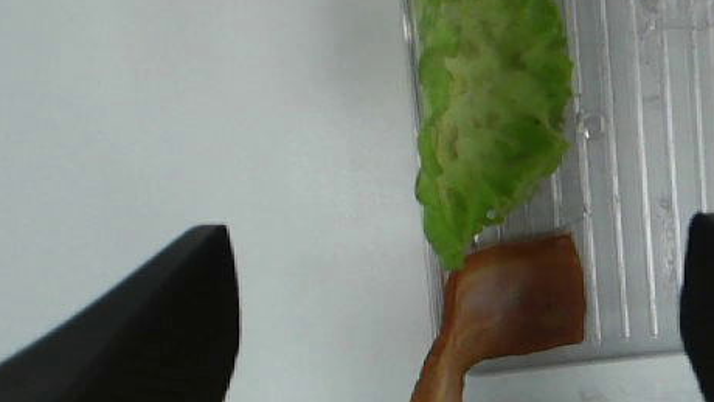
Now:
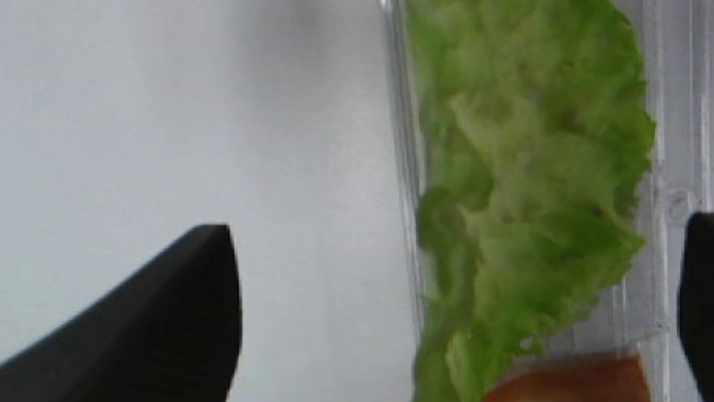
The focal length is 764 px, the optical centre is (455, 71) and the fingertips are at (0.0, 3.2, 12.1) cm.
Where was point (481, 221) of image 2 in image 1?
[460, 125]
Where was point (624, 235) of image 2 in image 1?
[555, 138]
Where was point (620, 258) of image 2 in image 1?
[554, 157]
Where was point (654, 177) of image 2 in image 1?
[575, 104]
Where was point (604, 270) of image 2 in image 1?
[544, 165]
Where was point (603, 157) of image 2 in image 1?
[540, 88]
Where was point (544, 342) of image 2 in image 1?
[504, 216]
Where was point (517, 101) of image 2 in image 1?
[482, 46]
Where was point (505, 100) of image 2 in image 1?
[473, 45]
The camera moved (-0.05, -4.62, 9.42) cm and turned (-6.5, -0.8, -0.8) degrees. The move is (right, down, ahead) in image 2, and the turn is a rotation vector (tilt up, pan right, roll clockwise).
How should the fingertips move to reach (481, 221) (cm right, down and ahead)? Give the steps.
Match in image 1: (460, 125)
Lens distortion: small
With the camera's turn undone = (460, 125) rotated by (6.5, 0.8, 0.8) degrees = (471, 38)
Parallax in y = 38 - 221 = -183 px
Pixels from centre = 38 - 71 = -33 px
Depth = (focal length × move down - pixels from centre × move ahead) / parallax = (764 × (-4.62) - (-33) × 9.42) / (-183) = (-3529.68 - (-310.86)) / (-183) = -3218.82 / (-183) = 17.6 cm
Right of the camera = (x - centre x) × depth / focal length = (481 - 455) × 17.6 / 764 = 0.6 cm
Down from the camera = (y - centre y) × depth / focal length = (221 - 71) × 17.6 / 764 = 3.5 cm
From the fingertips = (right, down, depth) - fingertips = (0.6, 3.5, 17.6) - (0.0, 3.2, 12.1) = (0.6, 0.3, 5.5) cm
Between the fingers? no
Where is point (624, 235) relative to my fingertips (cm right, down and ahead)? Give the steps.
Match in image 1: (555, 138)
Lens distortion: small
With the camera's turn undone = (555, 138) rotated by (6.5, 0.8, 0.8) degrees = (565, 53)
Parallax in y = 53 - 235 = -182 px
Pixels from centre = 53 - 71 = -18 px
Depth = (focal length × move down - pixels from centre × move ahead) / parallax = (764 × (-4.62) - (-18) × 9.42) / (-182) = (-3529.68 - (-169.56)) / (-182) = -3360.12 / (-182) = 18.5 cm
Right of the camera = (x - centre x) × depth / focal length = (624 - 455) × 18.5 / 764 = 4.1 cm
Down from the camera = (y - centre y) × depth / focal length = (235 - 71) × 18.5 / 764 = 4.0 cm
From the fingertips = (right, down, depth) - fingertips = (4.1, 4.0, 18.5) - (0.0, 3.2, 12.1) = (4.1, 0.8, 6.4) cm
Between the fingers? no
